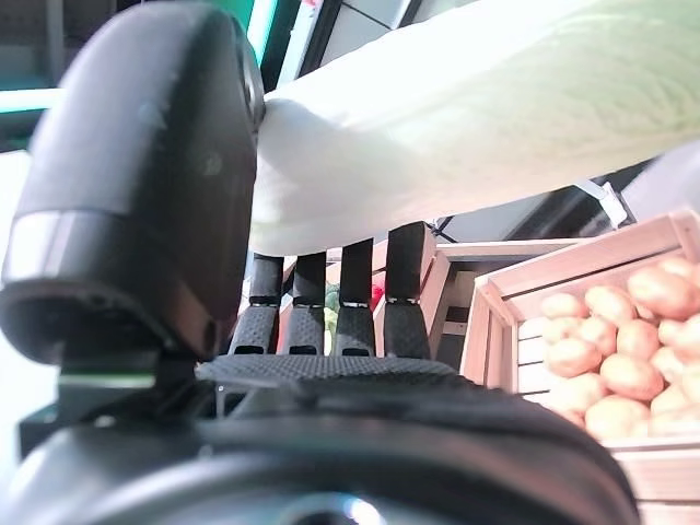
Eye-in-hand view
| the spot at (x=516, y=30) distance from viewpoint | 95 mm. |
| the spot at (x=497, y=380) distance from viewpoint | 560 mm. |
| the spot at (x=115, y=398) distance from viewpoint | 54 mm. |
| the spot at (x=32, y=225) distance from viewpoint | 48 mm. |
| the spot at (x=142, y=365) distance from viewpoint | 55 mm. |
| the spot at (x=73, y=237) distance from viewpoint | 47 mm. |
